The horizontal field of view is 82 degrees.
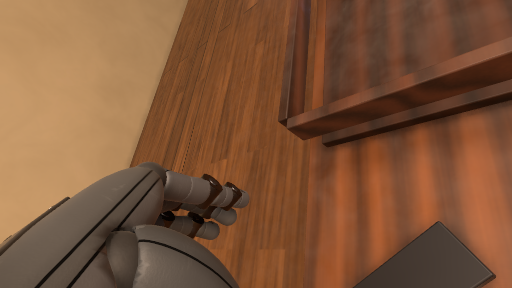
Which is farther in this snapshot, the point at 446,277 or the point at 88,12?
the point at 88,12

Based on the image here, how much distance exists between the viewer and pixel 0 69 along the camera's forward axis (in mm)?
1829

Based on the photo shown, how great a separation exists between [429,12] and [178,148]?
5.250 ft

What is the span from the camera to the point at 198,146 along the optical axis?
163.1cm

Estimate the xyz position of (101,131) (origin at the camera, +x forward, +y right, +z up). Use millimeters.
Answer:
(2180, -1144, 93)

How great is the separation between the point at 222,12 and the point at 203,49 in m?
0.332

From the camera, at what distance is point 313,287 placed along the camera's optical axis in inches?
13.34

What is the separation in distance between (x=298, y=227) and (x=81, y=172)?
5.630 feet

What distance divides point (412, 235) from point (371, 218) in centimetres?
4.5

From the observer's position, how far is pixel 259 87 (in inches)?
56.93

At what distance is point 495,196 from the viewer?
25.7 cm

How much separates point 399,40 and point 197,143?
137.9cm

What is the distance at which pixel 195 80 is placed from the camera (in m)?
2.065

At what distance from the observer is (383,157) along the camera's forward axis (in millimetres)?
345

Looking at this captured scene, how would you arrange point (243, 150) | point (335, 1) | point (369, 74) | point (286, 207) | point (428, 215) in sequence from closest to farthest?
point (428, 215), point (369, 74), point (335, 1), point (286, 207), point (243, 150)

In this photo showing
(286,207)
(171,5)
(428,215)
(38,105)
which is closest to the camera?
(428,215)

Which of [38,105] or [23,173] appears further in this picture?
[38,105]

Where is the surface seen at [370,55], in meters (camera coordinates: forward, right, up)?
(0.405, 0.158, 0.122)

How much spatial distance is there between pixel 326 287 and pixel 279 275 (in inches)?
25.06

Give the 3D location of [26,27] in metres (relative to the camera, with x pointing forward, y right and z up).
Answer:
(1.987, -1.548, 0.786)

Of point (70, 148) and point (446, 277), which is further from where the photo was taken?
point (70, 148)

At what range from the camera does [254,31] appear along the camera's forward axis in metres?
1.740

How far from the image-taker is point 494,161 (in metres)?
0.268
